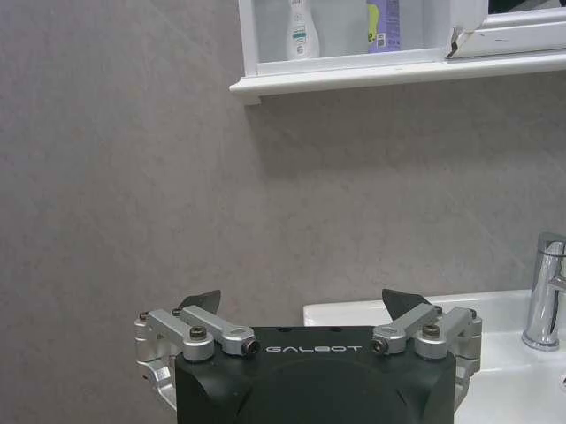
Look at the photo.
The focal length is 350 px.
Estimate the camera's range to the point at (x=393, y=170). Roughly is fine.
Roughly 645 millimetres.
Find the depth of the point at (x=400, y=225). Roughly is fine.
Roughly 668 millimetres.
I need to know: is the point at (x=263, y=188) over 300 millimetres from the camera?
Yes.
How far off is the point at (x=389, y=159) from whoever took this picture? Roughly is fine.
Roughly 641 millimetres.
Depth of the point at (x=290, y=237) from the viewer? Roughly is fine.
Roughly 682 millimetres.
